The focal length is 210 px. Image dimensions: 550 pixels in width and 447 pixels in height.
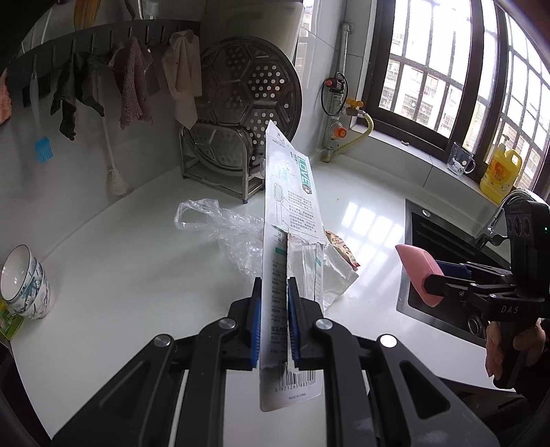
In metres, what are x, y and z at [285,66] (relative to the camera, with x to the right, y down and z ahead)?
(0.019, -0.287, 0.289)

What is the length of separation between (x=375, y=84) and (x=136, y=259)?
36.54 inches

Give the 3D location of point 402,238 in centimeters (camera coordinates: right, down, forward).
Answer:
(31.1, 2.0, 44.7)

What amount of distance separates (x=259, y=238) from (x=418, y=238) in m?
0.429

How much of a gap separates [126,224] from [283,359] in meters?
0.447

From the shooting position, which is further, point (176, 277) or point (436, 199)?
point (436, 199)

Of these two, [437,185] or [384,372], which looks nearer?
[384,372]

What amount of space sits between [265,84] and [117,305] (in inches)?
18.12

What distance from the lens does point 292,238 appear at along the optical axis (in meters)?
0.132

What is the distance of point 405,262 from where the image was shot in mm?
171

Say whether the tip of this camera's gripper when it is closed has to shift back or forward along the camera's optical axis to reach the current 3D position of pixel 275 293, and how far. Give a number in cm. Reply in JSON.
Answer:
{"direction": "back", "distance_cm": 2.4}

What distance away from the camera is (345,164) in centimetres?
69.4

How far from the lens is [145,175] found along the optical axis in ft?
1.410

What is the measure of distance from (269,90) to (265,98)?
17 millimetres

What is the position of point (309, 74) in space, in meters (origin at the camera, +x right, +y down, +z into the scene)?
(0.084, -0.372, 0.399)

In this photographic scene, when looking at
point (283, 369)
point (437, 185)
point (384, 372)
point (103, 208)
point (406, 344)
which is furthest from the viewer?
point (437, 185)

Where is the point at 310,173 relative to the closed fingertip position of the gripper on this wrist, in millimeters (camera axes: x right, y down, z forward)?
(35, -89, 63)

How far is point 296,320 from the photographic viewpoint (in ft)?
0.273

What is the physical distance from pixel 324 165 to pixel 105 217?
669mm

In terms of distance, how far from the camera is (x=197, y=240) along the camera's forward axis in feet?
1.241

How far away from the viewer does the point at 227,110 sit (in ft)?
1.258

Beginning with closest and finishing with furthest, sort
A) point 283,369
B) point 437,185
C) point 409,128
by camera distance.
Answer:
point 283,369, point 437,185, point 409,128

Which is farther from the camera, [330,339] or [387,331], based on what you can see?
[387,331]

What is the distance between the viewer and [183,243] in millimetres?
368

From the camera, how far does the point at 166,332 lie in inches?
9.54

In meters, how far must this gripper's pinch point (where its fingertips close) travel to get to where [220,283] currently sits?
0.210

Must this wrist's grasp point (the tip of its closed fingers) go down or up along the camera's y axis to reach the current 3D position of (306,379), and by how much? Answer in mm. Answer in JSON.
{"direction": "down", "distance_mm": 49}
